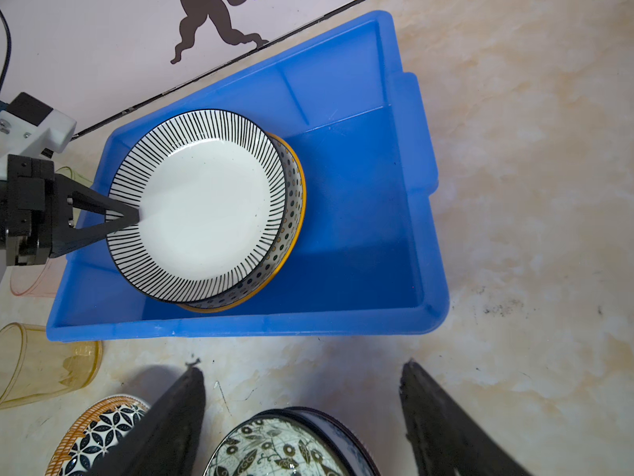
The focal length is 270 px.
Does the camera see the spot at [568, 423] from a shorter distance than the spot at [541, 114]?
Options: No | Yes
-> Yes
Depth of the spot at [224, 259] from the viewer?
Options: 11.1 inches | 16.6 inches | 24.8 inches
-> 11.1 inches
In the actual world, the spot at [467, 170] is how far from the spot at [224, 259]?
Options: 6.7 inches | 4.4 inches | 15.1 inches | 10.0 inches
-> 10.0 inches
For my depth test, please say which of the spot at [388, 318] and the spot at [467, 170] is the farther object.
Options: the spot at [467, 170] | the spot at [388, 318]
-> the spot at [467, 170]
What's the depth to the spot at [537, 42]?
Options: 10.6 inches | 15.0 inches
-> 10.6 inches
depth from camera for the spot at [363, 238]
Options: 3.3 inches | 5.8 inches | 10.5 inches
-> 10.5 inches
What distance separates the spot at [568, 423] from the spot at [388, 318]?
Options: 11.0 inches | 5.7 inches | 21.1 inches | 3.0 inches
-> 5.7 inches
